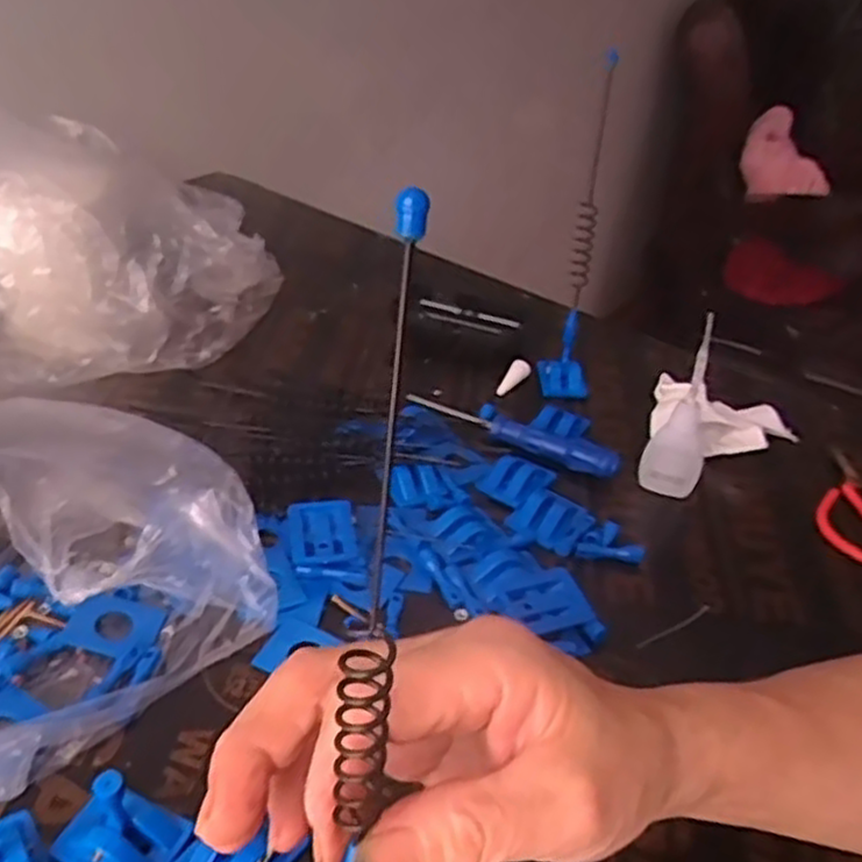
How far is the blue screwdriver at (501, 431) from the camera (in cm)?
54.1
